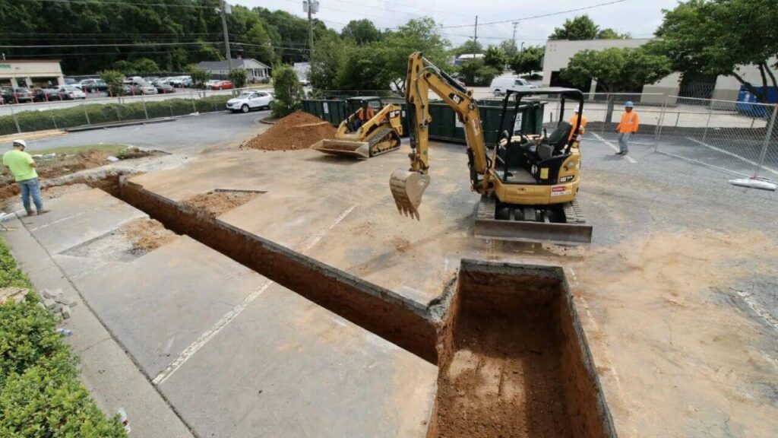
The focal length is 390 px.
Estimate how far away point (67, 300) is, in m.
5.719
